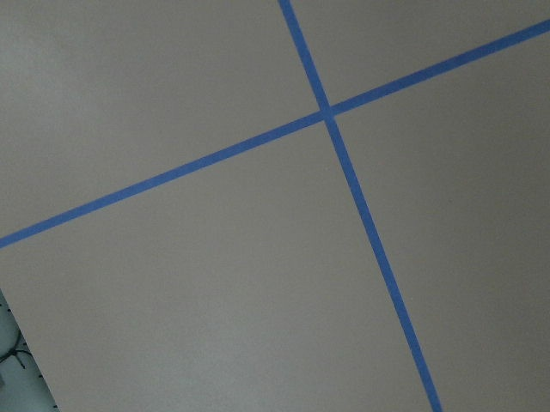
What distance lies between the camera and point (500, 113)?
363mm

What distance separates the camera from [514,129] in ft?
1.196

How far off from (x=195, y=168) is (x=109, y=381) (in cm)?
25.9

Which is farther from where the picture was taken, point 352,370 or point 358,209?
point 352,370

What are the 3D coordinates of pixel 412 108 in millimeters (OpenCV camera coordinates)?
(126, -93, 370)

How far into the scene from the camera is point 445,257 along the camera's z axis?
38.8 centimetres

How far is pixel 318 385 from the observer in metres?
0.421

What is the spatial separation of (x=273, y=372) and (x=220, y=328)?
0.074 metres

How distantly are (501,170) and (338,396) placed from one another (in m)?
0.279

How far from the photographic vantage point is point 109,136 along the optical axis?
0.401 meters

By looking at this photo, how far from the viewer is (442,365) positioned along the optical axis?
405mm

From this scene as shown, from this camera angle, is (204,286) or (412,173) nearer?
(412,173)

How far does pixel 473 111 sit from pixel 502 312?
19.7 cm

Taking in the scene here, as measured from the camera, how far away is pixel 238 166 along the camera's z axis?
15.49 inches

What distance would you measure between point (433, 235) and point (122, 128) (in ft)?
1.061

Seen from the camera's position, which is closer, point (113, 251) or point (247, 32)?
point (247, 32)

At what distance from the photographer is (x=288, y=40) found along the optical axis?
371mm

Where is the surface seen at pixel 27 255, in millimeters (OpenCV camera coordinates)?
(-267, 51, 429)

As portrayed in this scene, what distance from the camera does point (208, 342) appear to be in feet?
1.395

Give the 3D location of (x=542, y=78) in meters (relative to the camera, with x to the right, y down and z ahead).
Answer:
(0.239, -0.116, 0.355)

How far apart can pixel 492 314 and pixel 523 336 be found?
3.9 cm
